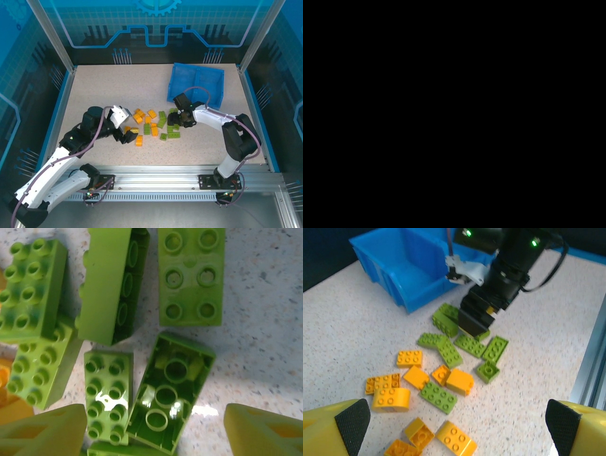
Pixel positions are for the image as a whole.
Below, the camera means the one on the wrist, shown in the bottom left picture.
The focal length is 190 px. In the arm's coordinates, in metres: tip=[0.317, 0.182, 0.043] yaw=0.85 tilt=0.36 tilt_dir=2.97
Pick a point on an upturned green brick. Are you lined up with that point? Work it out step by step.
Upturned green brick: pixel (168, 411)
Spot straight below the gripper: (159, 401)
Error right in the image ≈ 0.004 m
Error up in the image ≈ -0.008 m
Image right, in the arm's axes = (cos(yaw), sin(yaw)) = (cos(0.85), sin(0.85)) = (0.660, 0.751)
Image up, in the arm's axes = (-sin(yaw), cos(yaw)) = (-0.751, 0.660)
Move = error right × image right + error up × image up = 0.004 × (0.660, 0.751) + (-0.008) × (-0.751, 0.660) = (0.009, -0.002) m
Target = tip + move = (0.317, 0.182) + (0.009, -0.002) = (0.326, 0.180) m
Length of the move = √(0.009² + (-0.002)²) = 0.009 m
Lined up (within 0.02 m)? 0.009 < 0.02, so yes
